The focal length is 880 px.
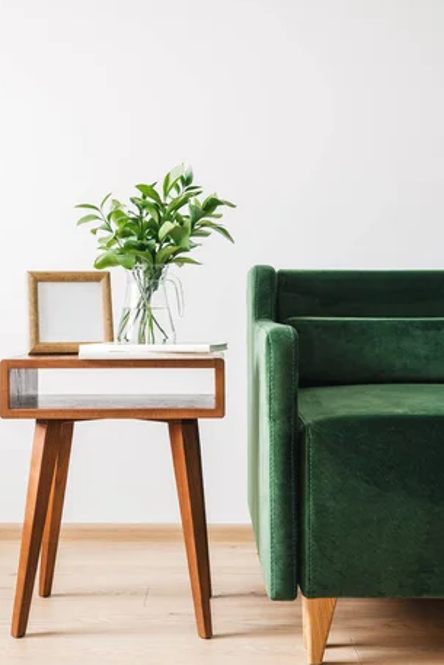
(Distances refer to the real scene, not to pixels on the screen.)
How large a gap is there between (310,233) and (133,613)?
1151mm

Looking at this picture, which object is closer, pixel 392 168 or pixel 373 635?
pixel 373 635

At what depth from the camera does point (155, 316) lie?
6.27ft

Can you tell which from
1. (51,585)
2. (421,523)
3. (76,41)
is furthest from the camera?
(76,41)

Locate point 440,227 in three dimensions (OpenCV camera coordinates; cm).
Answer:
(62, -30, 250)

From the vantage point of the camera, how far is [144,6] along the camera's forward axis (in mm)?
2452

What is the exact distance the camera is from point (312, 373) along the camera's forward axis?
7.06 feet

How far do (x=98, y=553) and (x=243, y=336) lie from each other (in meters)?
0.71

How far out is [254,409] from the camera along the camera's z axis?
2.01m

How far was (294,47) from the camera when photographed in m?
2.47

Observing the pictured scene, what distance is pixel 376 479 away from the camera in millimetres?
1553

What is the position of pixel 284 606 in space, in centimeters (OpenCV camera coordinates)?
(14, 60, 197)

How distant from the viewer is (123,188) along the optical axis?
2482 millimetres

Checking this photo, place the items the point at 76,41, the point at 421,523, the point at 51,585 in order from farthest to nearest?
the point at 76,41
the point at 51,585
the point at 421,523

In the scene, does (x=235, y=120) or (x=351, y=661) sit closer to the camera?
(x=351, y=661)

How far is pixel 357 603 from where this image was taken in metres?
1.99

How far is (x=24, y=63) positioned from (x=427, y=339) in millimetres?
1347

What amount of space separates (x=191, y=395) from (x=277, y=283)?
579 millimetres

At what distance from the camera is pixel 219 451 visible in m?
2.50

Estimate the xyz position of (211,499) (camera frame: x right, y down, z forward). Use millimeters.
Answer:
(-29, 470, 2506)

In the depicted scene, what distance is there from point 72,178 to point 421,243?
100cm

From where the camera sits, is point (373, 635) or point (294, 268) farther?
point (294, 268)

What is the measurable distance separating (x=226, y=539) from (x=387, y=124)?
125 cm
